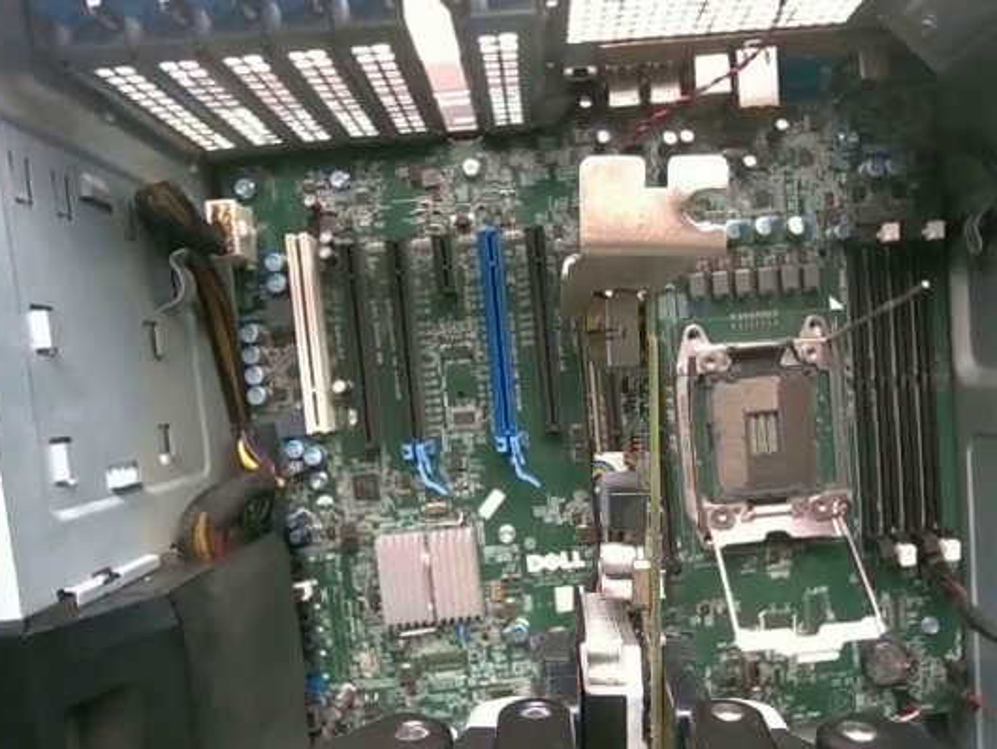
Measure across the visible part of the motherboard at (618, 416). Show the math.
Real size ≈ 30.7 cm
Opposite edges: (280, 455), (949, 378)
Apparent size = sqrt((949 - 280)^2 + (455 - 378)^2) = 673 px
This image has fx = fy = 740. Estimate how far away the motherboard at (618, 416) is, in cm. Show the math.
Depth = focal length * real size / apparent size = 740 * 30.7 / 673 = 33.8 cm
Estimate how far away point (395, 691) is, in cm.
34.3
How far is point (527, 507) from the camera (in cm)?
33.9
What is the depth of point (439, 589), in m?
0.33
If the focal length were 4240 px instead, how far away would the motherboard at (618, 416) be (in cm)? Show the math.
Depth = focal length * real size / apparent size = 4240 * 30.7 / 673 = 193.4 cm
